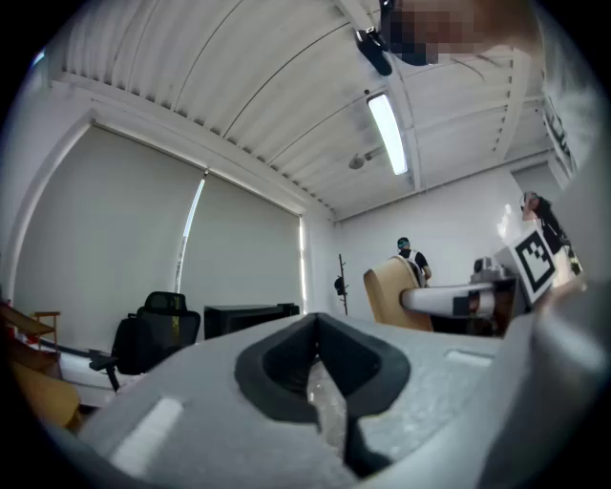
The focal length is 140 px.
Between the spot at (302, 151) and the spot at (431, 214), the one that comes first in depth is the spot at (302, 151).
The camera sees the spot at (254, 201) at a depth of 202 centimetres.
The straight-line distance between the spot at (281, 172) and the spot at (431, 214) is 281 centimetres.
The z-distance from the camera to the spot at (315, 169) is 212 centimetres.
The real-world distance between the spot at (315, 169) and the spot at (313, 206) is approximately 77 centimetres.
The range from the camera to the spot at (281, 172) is 214 centimetres.
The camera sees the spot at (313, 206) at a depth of 273 centimetres.
